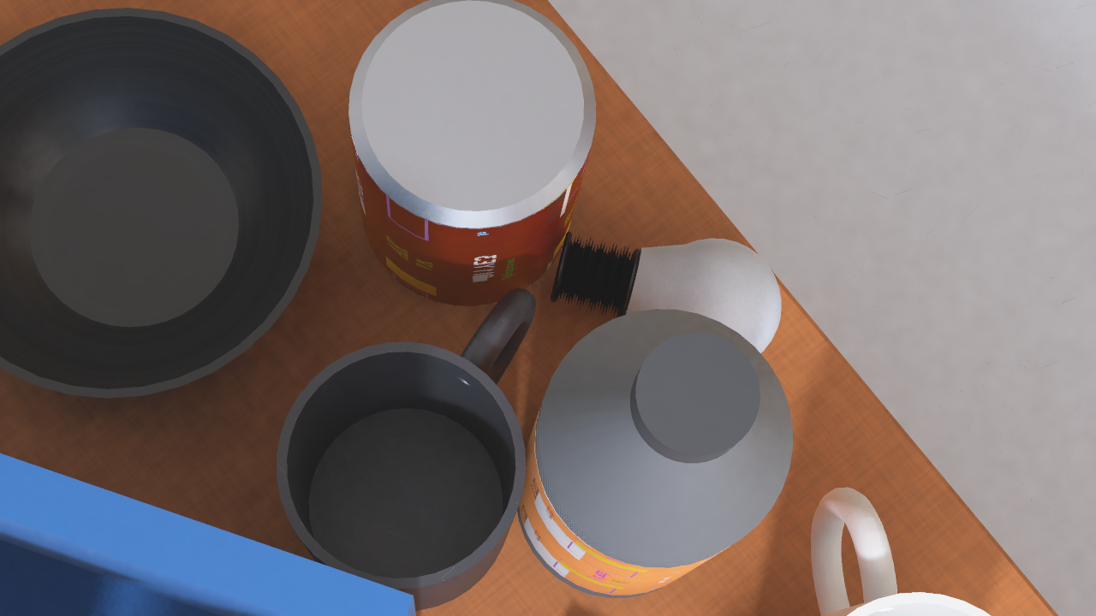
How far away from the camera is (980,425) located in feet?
4.353

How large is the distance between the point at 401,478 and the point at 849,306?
77.1 centimetres

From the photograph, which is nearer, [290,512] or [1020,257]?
[290,512]

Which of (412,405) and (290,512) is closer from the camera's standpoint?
(290,512)

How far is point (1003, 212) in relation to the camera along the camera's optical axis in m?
1.365

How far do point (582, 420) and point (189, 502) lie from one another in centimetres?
19.8

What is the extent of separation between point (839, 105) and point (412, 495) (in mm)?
829

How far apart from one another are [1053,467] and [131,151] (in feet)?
2.852

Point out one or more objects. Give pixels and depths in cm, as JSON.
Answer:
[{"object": "bulb", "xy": [676, 282], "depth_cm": 60.6}, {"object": "bottle", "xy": [652, 453], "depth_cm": 45.5}]

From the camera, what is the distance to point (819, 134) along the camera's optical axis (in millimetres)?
1370

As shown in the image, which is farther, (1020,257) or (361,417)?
(1020,257)

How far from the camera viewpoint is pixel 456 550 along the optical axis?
61.8 centimetres

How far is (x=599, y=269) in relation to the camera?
61.3cm

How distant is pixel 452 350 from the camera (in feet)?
2.090

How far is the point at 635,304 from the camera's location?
0.611 metres

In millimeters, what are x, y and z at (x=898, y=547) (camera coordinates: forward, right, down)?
(631, 121, 83)

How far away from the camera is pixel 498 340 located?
1.804 feet

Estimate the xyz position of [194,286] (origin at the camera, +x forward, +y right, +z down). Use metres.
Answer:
(0.632, -0.122, -0.008)
